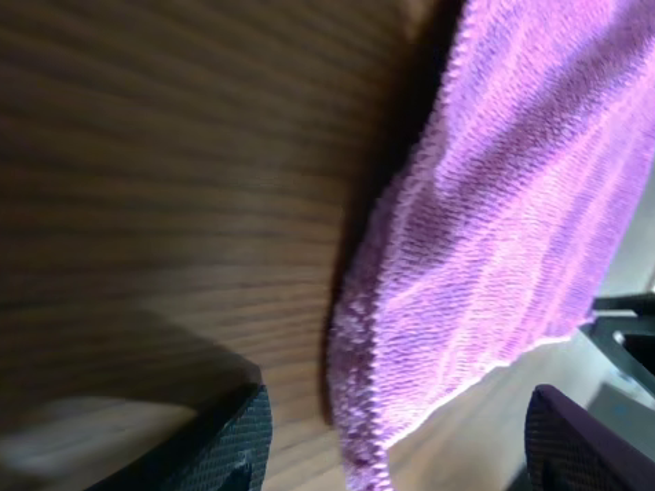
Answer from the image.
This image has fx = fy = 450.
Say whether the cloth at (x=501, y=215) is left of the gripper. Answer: nope
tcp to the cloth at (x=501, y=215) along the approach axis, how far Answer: about 4.8 centimeters
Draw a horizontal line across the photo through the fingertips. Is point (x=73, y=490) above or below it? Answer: below
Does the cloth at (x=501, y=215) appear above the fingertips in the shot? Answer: yep
